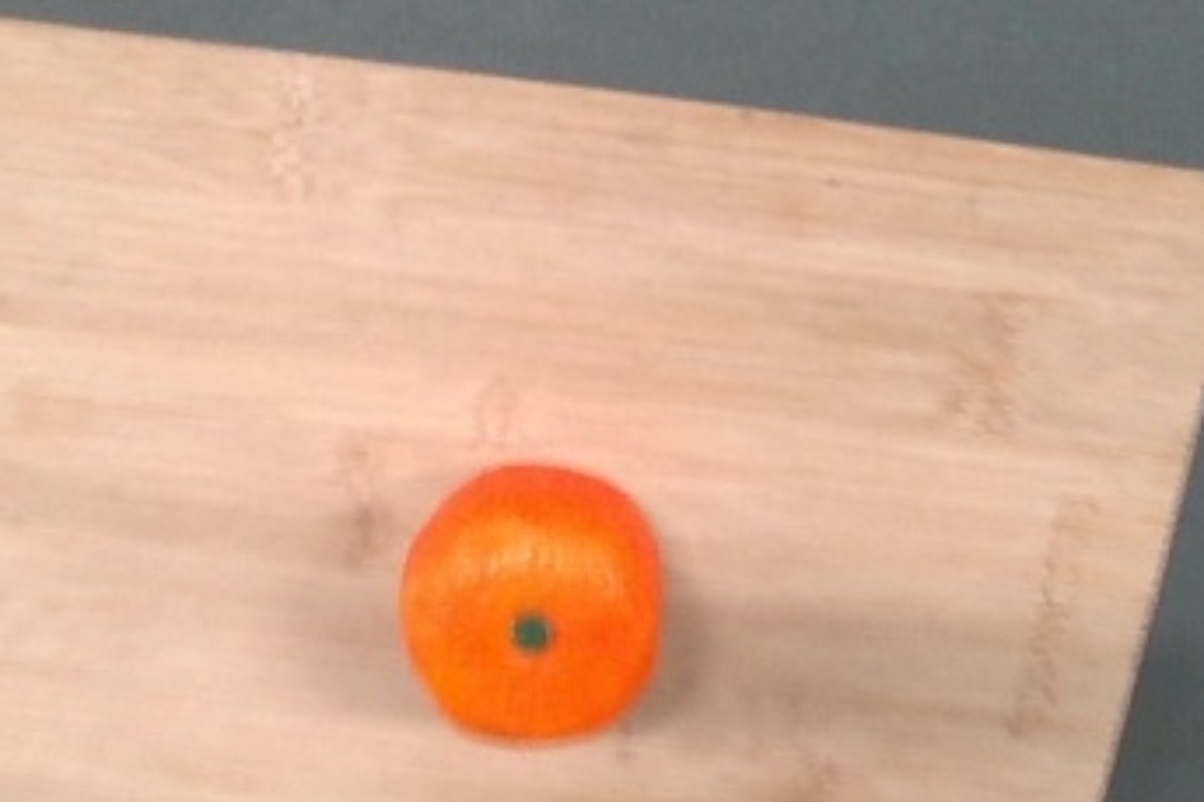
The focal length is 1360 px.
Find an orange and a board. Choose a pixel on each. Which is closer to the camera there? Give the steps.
Orange: pixel (533, 572), depth ~ 31.0 cm
Board: pixel (260, 292), depth ~ 35.0 cm
Compare the depths: 31.0 < 35.0
Closer to the camera: orange
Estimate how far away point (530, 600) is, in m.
0.310
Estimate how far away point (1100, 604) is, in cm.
36.5
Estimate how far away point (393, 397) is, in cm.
35.6
